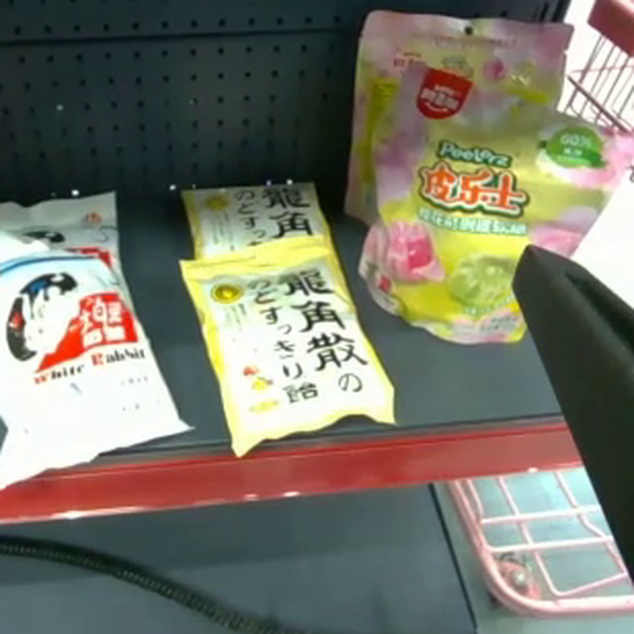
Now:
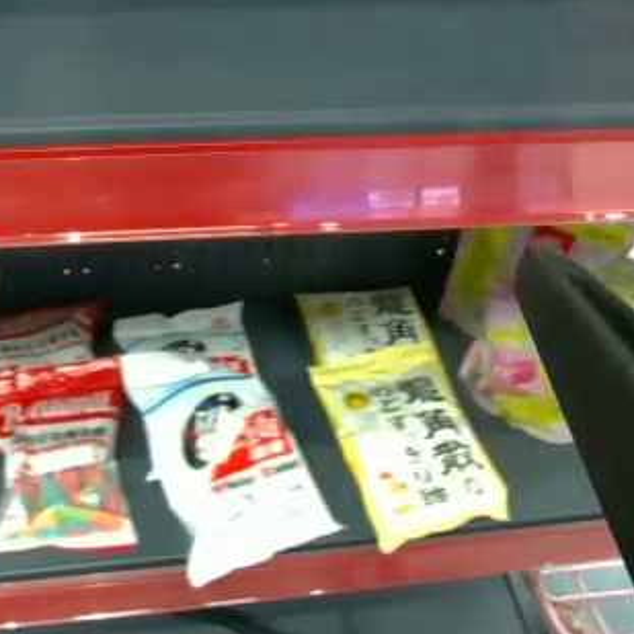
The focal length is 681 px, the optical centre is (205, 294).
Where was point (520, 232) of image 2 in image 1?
[409, 80]
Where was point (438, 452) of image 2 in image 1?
[314, 346]
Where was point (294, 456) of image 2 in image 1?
[138, 346]
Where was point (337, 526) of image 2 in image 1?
[184, 426]
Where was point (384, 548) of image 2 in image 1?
[237, 451]
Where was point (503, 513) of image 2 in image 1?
[387, 415]
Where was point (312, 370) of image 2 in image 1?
[184, 263]
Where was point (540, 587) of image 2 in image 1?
[479, 537]
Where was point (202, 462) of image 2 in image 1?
[28, 352]
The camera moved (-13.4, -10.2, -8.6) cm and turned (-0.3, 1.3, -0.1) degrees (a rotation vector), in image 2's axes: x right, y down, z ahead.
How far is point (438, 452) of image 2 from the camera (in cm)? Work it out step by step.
Same point in image 1: (314, 346)
Lens distortion: small
Without the rotation = (314, 346) rotated by (0.3, -1.3, 0.1) degrees = (298, 342)
Parallax in x = 298 − 438 = -140 px
Pixels from centre = 298 − 205 = 93 px
Depth = (focal length × move right − pixels from centre × move ahead) / parallax = (681 × (-13.4) − 93 × (-8.6)) / (-140) = (-9125.4 − (-799.8)) / (-140) = -8325.6 / (-140) = 59.5 cm
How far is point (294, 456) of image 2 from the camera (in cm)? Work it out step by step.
Same point in image 1: (138, 346)
Lens distortion: small
Without the rotation = (138, 346) rotated by (0.3, -1.3, 0.1) degrees = (122, 342)
Parallax in x = 122 − 294 = -172 px
Pixels from centre = 122 − 205 = -83 px
Depth = (focal length × move right − pixels from centre × move ahead) / parallax = (681 × (-13.4) − (-83) × (-8.6)) / (-172) = (-9125.4 − 713.8) / (-172) = -9839.2 / (-172) = 57.2 cm
